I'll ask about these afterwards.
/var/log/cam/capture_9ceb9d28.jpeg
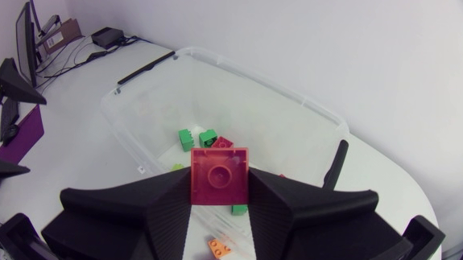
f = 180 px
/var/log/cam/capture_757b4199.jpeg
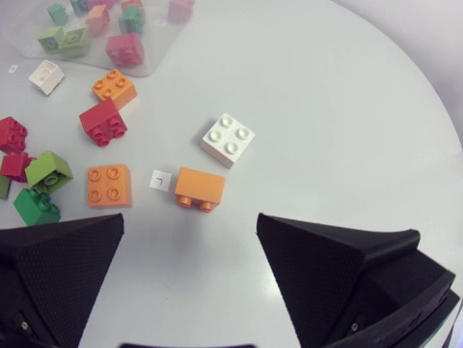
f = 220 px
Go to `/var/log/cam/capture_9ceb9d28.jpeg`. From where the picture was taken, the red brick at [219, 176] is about 9 cm away.
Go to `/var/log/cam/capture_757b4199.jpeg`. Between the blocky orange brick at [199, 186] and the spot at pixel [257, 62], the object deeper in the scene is the spot at pixel [257, 62].
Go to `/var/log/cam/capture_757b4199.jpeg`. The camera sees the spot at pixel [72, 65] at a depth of 18 cm.
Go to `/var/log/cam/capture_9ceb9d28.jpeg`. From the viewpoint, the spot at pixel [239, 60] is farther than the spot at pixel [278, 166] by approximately 20 cm.
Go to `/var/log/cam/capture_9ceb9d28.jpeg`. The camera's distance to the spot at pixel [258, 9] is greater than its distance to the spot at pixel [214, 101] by 5 cm.
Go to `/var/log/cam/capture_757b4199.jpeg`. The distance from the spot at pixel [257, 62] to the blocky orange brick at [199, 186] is 16 cm.
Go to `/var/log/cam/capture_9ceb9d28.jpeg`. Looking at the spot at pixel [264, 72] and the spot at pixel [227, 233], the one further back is the spot at pixel [264, 72].
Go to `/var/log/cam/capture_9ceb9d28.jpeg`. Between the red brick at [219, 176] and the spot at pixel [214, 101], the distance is 24 cm.
